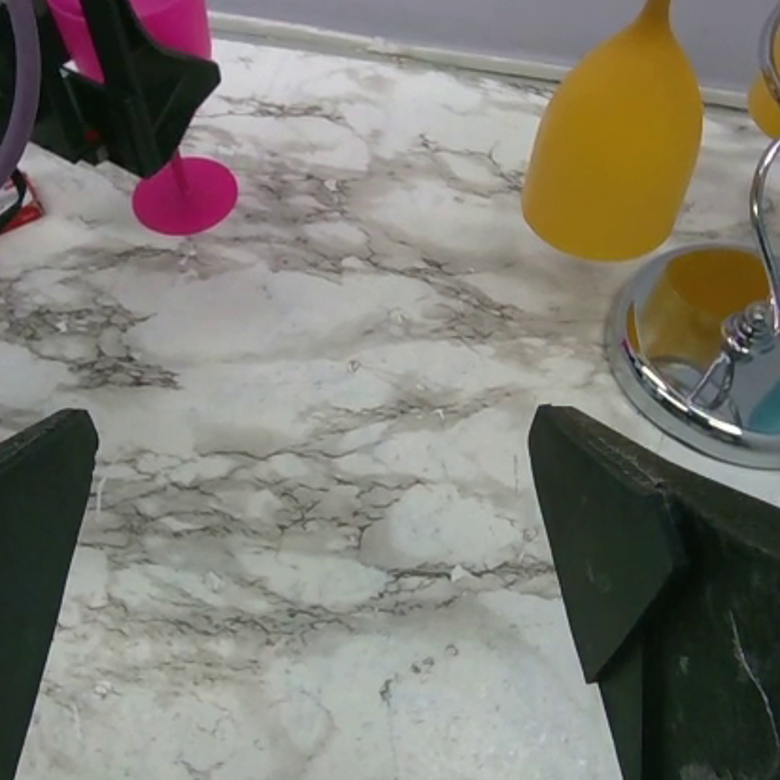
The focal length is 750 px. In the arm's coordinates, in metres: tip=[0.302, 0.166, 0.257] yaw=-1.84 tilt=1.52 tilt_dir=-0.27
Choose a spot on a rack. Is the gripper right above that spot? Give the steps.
Rack: pixel (754, 374)
Where the gripper would land: (350, 681)
Gap right in the image ≈ 0.229 m
Gap up in the image ≈ 0.148 m
Image right, in the arm's axes = (cos(yaw), sin(yaw)) = (cos(-1.84), sin(-1.84)) = (-0.266, -0.964)
Image up, in the arm's axes = (-sin(yaw), cos(yaw)) = (0.964, -0.266)
Move = gap right × image right + gap up × image up = 0.229 × (-0.266, -0.964) + 0.148 × (0.964, -0.266) = (0.082, -0.260) m
Target = tip + move = (0.302, 0.166) + (0.082, -0.260) = (0.384, -0.094) m
Length of the move = √(0.082² + (-0.260)²) = 0.273 m
Lined up (within 0.02 m)? 0.273 ≥ 0.02, so no
